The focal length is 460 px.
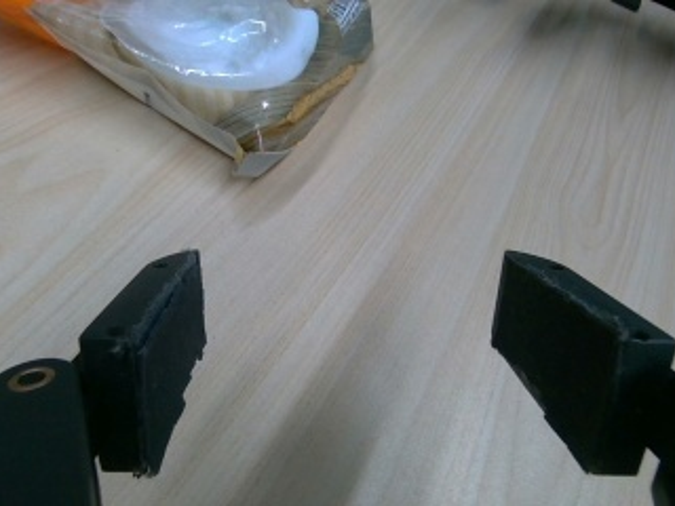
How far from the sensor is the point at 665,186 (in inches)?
9.23

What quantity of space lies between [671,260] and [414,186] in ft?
0.383

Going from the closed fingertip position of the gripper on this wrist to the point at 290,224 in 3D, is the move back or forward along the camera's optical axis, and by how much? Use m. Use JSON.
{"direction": "forward", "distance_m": 0.050}

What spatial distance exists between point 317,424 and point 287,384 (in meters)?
0.014

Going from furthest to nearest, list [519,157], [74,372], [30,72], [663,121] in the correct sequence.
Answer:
[663,121] > [519,157] > [30,72] > [74,372]

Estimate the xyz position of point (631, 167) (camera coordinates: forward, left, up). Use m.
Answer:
(0.236, -0.146, 0.043)

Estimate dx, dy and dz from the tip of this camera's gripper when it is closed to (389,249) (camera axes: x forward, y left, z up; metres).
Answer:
(0.055, -0.016, 0.009)

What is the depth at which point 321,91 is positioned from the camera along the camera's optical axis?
191mm

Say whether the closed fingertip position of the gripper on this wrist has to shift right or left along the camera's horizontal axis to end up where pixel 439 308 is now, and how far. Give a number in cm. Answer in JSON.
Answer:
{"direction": "right", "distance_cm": 3.2}

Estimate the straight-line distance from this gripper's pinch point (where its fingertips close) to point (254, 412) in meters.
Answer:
0.046

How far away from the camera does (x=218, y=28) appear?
17.9cm

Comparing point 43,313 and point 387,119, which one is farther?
point 387,119

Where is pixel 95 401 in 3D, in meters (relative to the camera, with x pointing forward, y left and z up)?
(0.065, 0.035, -0.022)

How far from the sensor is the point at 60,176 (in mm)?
151

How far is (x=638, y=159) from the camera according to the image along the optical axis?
24.2 centimetres

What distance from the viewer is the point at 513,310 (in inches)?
3.72

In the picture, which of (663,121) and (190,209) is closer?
(190,209)

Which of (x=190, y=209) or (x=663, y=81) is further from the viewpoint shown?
(x=663, y=81)

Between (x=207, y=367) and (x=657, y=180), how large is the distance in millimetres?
233

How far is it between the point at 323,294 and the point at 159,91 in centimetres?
9.4

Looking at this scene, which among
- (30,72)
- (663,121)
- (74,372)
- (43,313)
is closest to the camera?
(74,372)

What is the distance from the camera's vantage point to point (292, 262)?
0.510ft

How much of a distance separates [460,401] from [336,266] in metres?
0.058

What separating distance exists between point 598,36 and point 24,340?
365 mm

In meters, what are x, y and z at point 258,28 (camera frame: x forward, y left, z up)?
(0.185, 0.033, 0.092)

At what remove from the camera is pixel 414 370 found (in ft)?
0.474

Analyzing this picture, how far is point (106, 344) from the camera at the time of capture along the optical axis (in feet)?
0.208
